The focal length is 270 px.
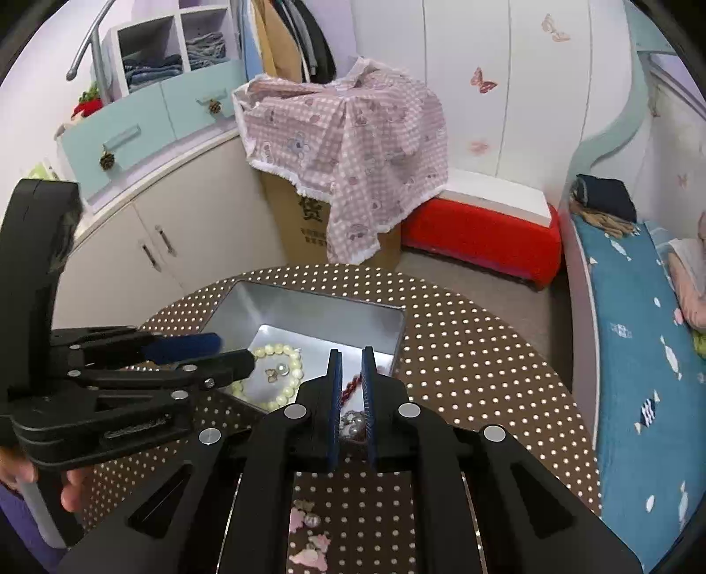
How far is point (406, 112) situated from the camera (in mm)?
841

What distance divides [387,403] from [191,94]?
1.073 metres

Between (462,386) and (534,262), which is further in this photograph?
(534,262)

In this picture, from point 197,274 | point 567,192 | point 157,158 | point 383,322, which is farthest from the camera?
point 567,192

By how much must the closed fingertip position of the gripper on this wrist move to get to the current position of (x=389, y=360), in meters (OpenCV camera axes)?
(0.035, 0.020, 0.096)

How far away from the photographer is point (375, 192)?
0.803m

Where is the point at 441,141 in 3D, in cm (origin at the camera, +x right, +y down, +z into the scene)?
(42.0, -68.8, 103.9)

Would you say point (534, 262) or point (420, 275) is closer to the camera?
point (534, 262)

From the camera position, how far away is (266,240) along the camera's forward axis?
1142mm

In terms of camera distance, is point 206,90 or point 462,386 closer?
point 462,386

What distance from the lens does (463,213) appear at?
106.8 cm

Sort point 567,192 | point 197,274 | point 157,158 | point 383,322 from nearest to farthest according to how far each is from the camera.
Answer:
point 383,322 → point 157,158 → point 197,274 → point 567,192

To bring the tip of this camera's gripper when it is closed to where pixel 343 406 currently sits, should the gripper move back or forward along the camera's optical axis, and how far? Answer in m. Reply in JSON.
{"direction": "forward", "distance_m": 0.074}

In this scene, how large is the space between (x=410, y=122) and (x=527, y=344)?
94.4 centimetres

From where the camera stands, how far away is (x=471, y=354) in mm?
223

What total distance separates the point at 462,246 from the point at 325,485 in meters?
1.215

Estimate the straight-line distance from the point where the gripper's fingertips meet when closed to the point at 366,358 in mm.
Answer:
20

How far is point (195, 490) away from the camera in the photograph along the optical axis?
43 mm

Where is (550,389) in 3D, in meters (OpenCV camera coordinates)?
(0.182, 0.085, 0.184)

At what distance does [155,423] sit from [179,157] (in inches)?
36.95

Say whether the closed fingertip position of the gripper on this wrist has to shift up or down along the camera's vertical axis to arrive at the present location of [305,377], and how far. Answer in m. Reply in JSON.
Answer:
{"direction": "down", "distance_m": 0.035}

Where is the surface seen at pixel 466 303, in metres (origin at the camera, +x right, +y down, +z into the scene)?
(0.121, 0.009, 0.262)

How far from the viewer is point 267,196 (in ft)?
3.410

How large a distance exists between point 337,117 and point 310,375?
26.59 inches

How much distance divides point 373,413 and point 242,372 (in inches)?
3.97

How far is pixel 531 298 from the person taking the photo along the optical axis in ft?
3.617

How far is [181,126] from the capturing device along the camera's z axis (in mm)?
680
